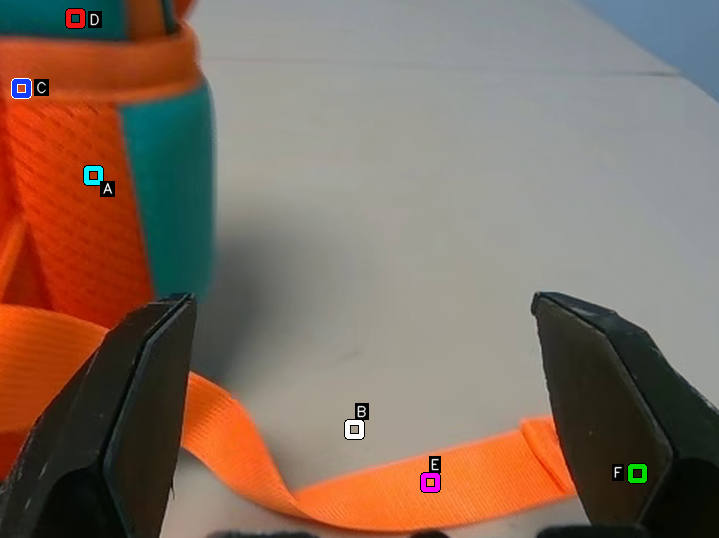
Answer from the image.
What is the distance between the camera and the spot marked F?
about 8.6 centimetres
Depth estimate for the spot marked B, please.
about 18.8 centimetres
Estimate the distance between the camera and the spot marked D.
about 12.4 centimetres
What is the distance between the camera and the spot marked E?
about 17.6 centimetres
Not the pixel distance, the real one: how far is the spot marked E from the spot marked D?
about 15.3 centimetres
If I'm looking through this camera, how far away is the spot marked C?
about 12.3 centimetres
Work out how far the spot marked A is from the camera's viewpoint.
about 13.4 centimetres
